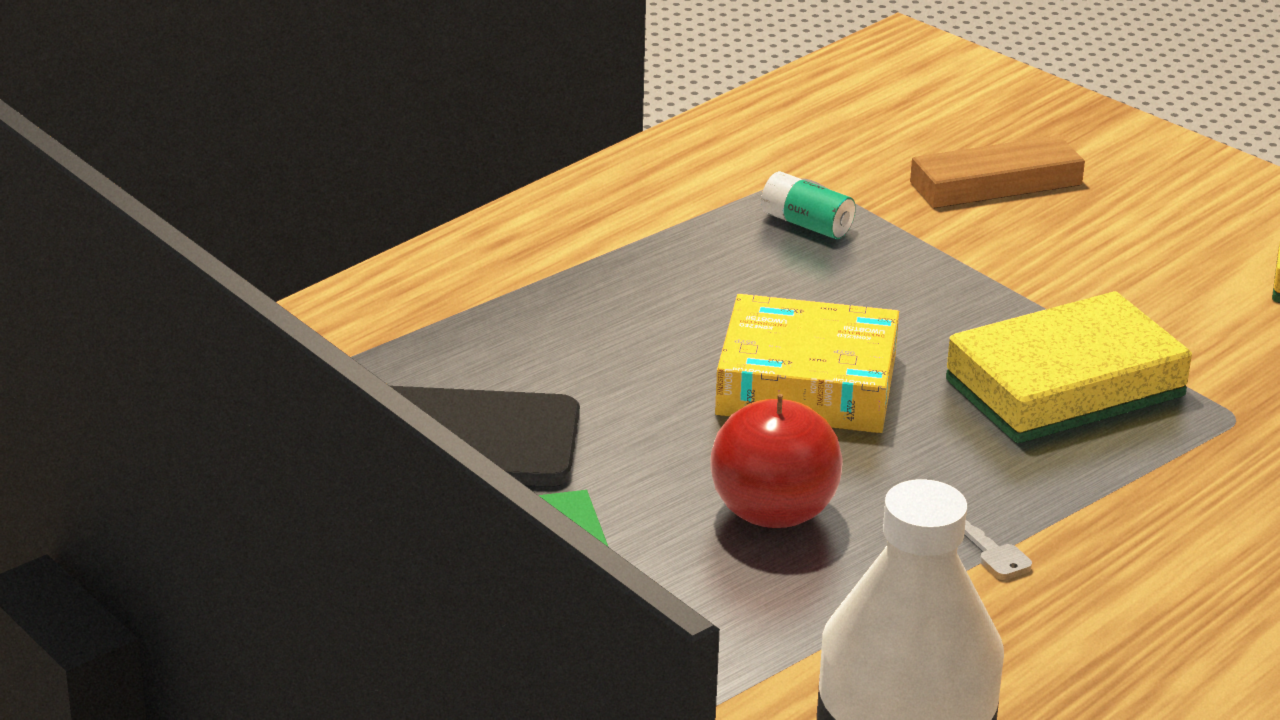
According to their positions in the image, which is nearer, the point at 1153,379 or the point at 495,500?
the point at 495,500

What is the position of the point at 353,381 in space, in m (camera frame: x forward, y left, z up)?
(0.682, 0.071, -0.005)

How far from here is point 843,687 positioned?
3.393 ft

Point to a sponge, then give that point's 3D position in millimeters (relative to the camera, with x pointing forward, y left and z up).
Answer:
(1067, 366), at (1450, -224, -3)

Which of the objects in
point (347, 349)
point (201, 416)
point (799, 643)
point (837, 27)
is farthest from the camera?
point (837, 27)

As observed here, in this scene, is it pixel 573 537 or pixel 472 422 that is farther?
pixel 472 422

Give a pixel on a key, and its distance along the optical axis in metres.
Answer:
(999, 556), 1.348 metres

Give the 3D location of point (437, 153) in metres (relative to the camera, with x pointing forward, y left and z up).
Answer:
(1.967, 0.144, 0.147)

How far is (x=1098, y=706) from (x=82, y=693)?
1.877ft

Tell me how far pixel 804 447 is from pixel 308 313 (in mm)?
335

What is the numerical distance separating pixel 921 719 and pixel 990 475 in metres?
0.403

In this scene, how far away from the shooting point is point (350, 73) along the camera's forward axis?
187.1cm

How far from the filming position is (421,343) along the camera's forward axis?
1.509 metres

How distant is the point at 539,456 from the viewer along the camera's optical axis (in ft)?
4.610

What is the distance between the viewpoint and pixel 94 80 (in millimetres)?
1709

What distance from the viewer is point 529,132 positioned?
203.2cm

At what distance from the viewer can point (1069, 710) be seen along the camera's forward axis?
125.7cm

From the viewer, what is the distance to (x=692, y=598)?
132.1cm

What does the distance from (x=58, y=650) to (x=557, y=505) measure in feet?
1.560
